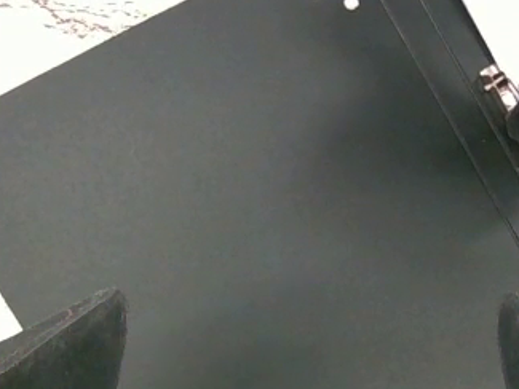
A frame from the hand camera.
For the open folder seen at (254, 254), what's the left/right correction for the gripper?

Left: 35 mm.

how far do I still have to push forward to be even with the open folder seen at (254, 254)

109 mm.

